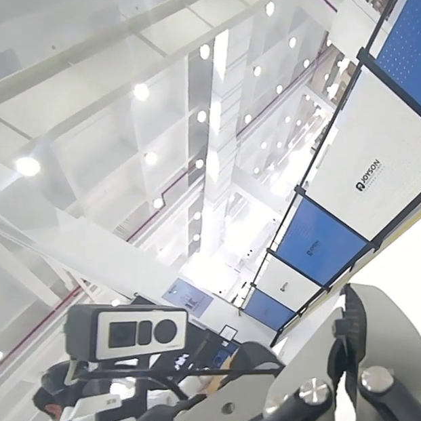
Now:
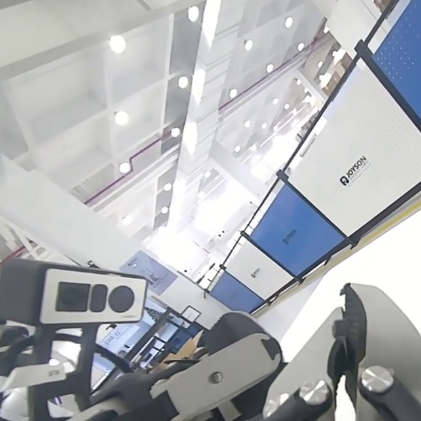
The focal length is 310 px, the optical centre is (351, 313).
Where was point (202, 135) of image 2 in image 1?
[223, 163]
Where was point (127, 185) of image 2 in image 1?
[162, 219]
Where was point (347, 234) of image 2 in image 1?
[369, 238]
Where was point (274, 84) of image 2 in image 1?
[285, 103]
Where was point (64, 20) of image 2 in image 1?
[94, 79]
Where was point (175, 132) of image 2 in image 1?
[199, 164]
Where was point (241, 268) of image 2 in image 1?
[270, 284]
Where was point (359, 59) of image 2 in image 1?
[362, 65]
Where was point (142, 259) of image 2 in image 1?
[181, 285]
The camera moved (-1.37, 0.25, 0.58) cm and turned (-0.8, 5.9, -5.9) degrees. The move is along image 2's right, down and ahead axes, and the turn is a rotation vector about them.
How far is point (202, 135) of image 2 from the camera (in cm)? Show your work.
Match in image 1: (223, 163)
Lens distortion: small
Without the rotation = (223, 163) rotated by (0.8, -5.9, 5.9) degrees = (200, 136)
Parallax in x = 200 − 202 = -2 px, too small to triangulate
Depth ≈ 616.7 cm
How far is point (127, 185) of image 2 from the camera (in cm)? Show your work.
Match in image 1: (162, 219)
Lens distortion: too large to triangulate
Depth ≈ 603.0 cm
